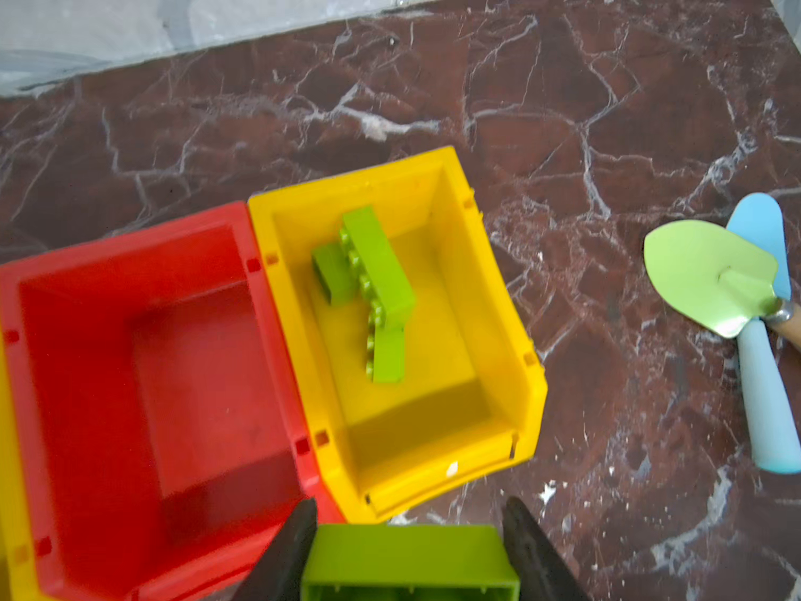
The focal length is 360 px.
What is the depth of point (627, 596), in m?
0.247
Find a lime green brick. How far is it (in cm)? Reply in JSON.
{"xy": [407, 575], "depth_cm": 7.1}
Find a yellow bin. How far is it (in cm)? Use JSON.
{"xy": [499, 309], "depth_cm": 19.4}
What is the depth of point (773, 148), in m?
0.332
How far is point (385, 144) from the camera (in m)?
0.292
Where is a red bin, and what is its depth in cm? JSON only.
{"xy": [67, 498], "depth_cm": 16.4}
